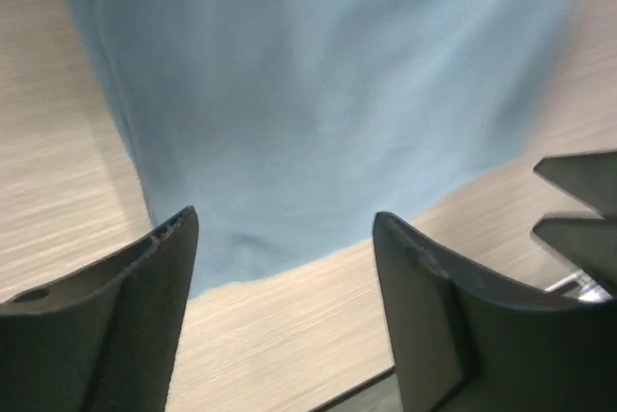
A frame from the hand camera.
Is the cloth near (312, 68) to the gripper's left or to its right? right
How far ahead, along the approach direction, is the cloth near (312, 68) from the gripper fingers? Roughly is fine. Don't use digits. one hundred millimetres
